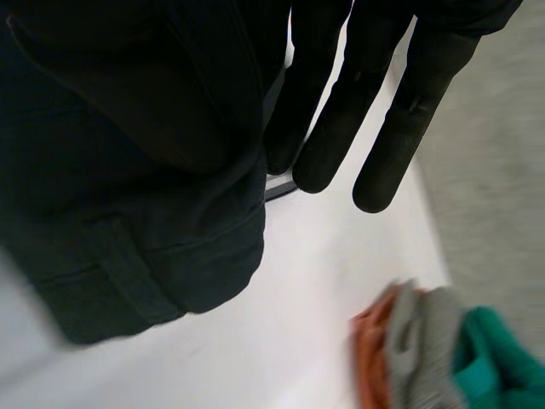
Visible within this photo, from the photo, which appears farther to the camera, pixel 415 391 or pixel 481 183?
pixel 481 183

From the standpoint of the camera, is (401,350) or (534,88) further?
(534,88)

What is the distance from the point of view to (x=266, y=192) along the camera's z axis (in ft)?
1.013

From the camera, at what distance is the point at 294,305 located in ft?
1.003

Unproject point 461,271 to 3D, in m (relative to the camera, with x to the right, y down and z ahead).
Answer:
(0.393, 0.142, 0.680)

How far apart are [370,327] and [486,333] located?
119 millimetres

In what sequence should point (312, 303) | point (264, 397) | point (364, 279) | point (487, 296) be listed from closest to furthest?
point (264, 397) < point (312, 303) < point (364, 279) < point (487, 296)

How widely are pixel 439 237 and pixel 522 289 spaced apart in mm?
169

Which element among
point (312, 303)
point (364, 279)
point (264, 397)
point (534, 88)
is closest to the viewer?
point (264, 397)

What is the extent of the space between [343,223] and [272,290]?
0.476 ft

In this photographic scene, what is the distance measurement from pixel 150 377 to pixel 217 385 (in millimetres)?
53

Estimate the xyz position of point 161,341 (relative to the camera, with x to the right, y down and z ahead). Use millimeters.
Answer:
(-68, 88, 210)

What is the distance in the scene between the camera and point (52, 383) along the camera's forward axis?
0.544 feet

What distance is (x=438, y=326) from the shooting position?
13.07 inches

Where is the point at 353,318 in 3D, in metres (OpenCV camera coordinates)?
(0.094, 0.130, 0.373)

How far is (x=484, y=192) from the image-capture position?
62.3 cm

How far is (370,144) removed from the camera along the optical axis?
0.498 m

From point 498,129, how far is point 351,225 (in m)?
0.387

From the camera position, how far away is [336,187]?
40.1cm

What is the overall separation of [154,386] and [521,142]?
659mm

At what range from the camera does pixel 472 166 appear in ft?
2.055

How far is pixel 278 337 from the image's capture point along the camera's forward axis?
28.4 centimetres

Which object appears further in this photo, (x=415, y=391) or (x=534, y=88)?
(x=534, y=88)
